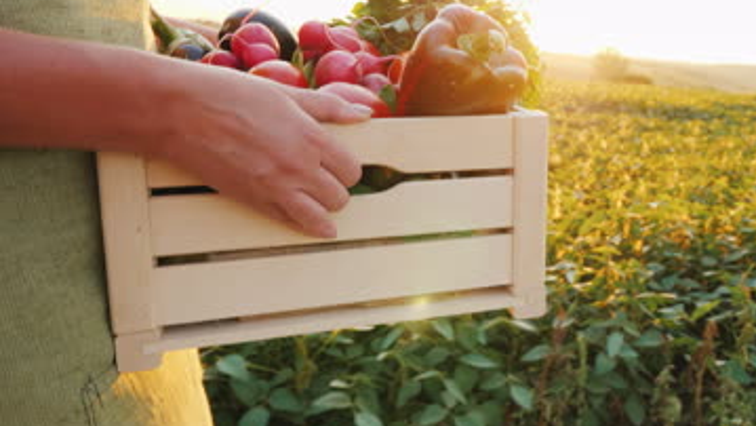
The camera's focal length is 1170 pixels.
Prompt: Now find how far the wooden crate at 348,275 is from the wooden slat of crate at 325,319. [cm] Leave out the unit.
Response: 3.6

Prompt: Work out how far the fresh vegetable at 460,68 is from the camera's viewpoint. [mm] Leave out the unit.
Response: 827

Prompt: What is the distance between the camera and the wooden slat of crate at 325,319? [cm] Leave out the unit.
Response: 82.7

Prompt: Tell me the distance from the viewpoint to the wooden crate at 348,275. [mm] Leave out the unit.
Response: 824

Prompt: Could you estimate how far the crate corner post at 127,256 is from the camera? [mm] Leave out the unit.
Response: 765

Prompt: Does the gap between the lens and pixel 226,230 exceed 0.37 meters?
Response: yep

